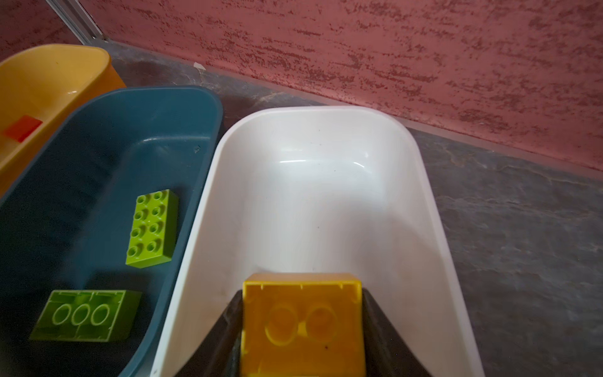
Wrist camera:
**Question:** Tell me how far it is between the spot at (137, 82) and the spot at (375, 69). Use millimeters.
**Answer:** 371 mm

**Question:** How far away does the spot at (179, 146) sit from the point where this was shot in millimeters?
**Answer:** 266 mm

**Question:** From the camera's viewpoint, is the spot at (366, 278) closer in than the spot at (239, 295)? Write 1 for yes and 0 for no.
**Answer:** 0

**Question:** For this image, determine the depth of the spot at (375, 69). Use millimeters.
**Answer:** 258 mm

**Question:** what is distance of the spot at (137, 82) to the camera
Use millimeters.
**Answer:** 350 mm

